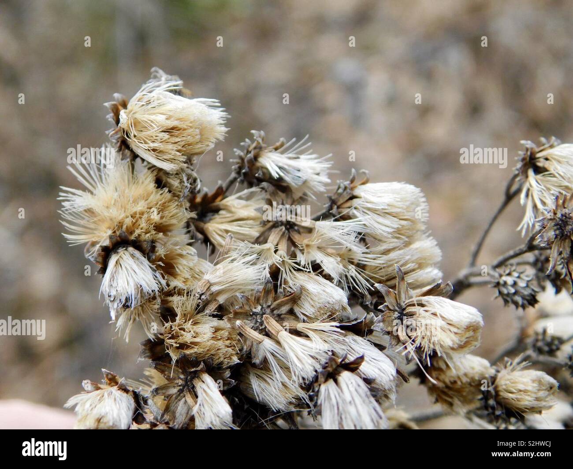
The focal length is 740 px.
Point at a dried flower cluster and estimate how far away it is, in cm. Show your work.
Position in the image: (284, 282)
Edges: (67, 234), (555, 385)
Size in the image = √((555 − 67)² + (385 − 234)²) = 511 px
Real size ≈ 6.1 cm
Distance from the camera = focal length × real size ÷ size in the image = 740 × 6.1 ÷ 511 = 8.8 cm
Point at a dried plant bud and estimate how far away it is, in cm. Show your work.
Position in the image: (117, 205)
Edges: (59, 199), (187, 214)
Size in the image = √((187 − 59)² + (214 − 199)²) = 129 px
Real size ≈ 1.6 cm
Distance from the camera = focal length × real size ÷ size in the image = 740 × 1.6 ÷ 129 = 9.2 cm
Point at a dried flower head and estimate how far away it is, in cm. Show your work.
Position in the image: (167, 123)
Edges: (113, 120), (225, 128)
Size in the image = √((225 − 113)² + (128 − 120)²) = 112 px
Real size ≈ 1.4 cm
Distance from the camera = focal length × real size ÷ size in the image = 740 × 1.4 ÷ 112 = 9.2 cm
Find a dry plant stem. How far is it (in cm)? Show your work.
Position in the image: (493, 219)
Edges: (468, 266), (516, 174)
Size in the image = √((516 − 468)² + (266 − 174)²) = 104 px
Real size ≈ 1.4 cm
Distance from the camera = focal length × real size ÷ size in the image = 740 × 1.4 ÷ 104 = 10.0 cm
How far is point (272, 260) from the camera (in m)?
0.09
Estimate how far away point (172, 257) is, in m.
0.09
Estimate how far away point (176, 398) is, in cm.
8.6
